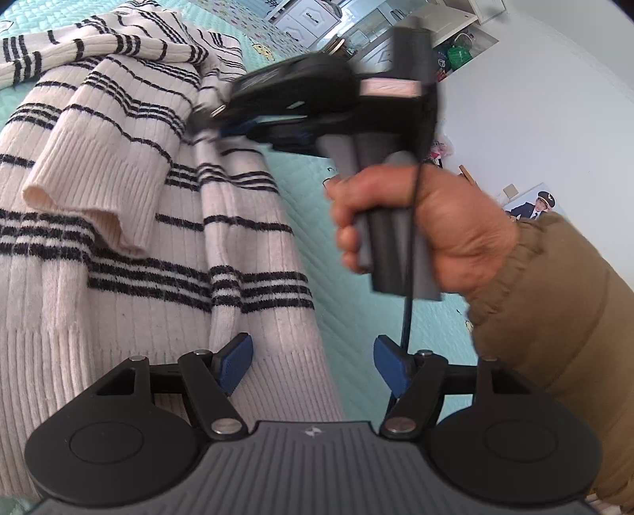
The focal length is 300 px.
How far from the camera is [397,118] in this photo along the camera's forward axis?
139 millimetres

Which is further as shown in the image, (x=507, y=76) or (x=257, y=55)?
(x=507, y=76)

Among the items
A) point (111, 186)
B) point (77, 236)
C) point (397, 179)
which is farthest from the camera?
point (397, 179)

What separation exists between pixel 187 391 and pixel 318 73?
145mm

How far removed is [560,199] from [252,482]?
6.945 feet

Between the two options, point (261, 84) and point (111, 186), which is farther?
point (261, 84)

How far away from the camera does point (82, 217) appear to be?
92 millimetres

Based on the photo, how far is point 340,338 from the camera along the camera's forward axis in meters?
0.221

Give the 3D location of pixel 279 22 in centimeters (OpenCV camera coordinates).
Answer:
(-25.9, -193.0, 170.7)

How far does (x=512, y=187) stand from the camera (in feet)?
5.257

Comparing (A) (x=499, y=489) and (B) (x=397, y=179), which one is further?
(B) (x=397, y=179)

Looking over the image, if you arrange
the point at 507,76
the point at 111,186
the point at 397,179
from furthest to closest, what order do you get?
1. the point at 507,76
2. the point at 397,179
3. the point at 111,186

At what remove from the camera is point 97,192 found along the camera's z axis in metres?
0.101

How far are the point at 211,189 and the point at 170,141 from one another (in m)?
0.044

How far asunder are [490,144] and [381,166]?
2207 mm

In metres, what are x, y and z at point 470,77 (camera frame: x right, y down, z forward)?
(1.372, -1.665, 1.895)

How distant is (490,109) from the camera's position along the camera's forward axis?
1750 mm

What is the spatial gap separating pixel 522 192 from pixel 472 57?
4.958ft

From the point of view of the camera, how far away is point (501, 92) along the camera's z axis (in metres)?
1.677

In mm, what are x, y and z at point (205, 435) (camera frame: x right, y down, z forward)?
(-26, 40, 60)

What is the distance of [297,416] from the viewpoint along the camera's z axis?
132 millimetres

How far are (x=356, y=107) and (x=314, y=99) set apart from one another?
0.023 meters

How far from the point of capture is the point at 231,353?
0.348 feet
